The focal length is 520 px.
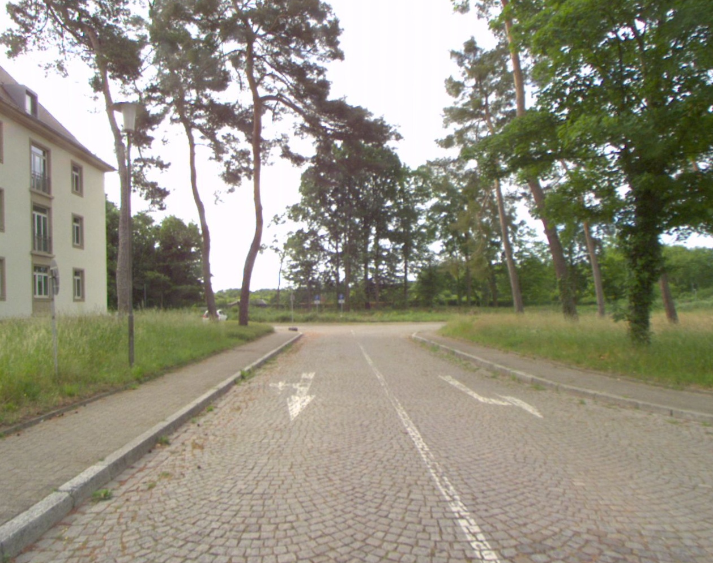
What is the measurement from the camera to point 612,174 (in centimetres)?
1459

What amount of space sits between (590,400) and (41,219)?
100.0 ft

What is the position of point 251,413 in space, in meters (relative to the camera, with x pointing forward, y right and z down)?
(7.96, -1.72, 2.11)

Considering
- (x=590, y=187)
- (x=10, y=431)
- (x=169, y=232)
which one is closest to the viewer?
(x=10, y=431)

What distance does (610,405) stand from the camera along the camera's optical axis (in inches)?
338

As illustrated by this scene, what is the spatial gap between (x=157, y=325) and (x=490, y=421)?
11374mm

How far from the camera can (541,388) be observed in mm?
10461

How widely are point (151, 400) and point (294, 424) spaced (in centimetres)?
293

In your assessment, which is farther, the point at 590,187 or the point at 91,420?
the point at 590,187

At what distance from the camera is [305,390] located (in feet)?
33.2

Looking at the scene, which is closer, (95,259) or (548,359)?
(548,359)

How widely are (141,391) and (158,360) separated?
2399 millimetres

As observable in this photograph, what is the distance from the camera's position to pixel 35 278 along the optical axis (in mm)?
27716

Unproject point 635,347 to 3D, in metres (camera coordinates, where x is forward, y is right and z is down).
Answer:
(11.92, 6.12, 1.52)

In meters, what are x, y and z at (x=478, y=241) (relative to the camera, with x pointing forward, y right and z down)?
(41.00, 9.14, -2.96)

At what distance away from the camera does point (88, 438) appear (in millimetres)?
5957

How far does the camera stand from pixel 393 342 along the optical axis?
2392cm

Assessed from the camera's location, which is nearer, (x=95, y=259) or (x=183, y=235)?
(x=95, y=259)

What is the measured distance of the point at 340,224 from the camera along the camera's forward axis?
7929 centimetres

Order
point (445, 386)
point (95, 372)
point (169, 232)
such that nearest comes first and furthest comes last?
1. point (95, 372)
2. point (445, 386)
3. point (169, 232)

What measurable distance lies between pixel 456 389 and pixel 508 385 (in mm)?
1559

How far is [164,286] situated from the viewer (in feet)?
255

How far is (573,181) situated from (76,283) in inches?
1178
